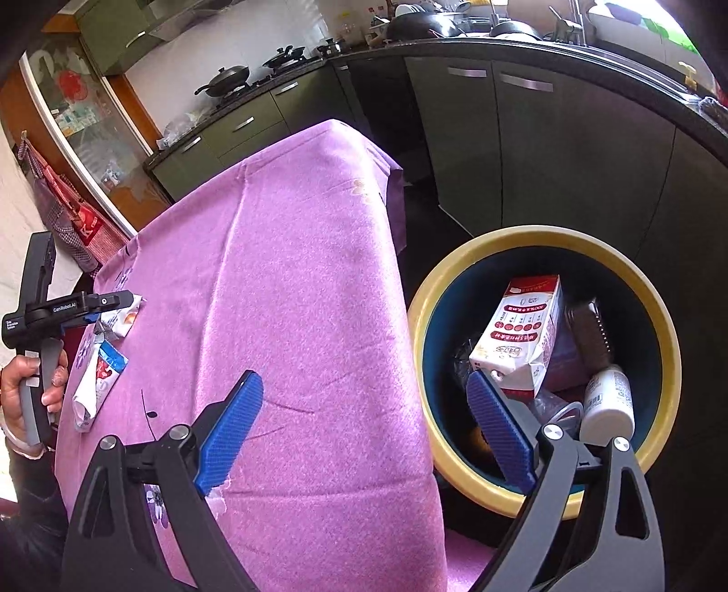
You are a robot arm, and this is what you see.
Q1. Determine whether point <281, 75> is located at a distance greater than 50 centimeters from the camera. True or false?
A1. true

Q2. depth check: point <445, 446> vs point <347, 447>, which is farther
A2. point <445, 446>

Q3. Point <468, 208> or point <411, 456>: which one is nearer the camera?
A3. point <411, 456>

Q4. Distance from point <347, 447> to point <281, 75>?
A4. approximately 178.1 centimeters

Q5. Give me the range from the camera to point <419, 193>.
A5. approximately 127.3 centimeters

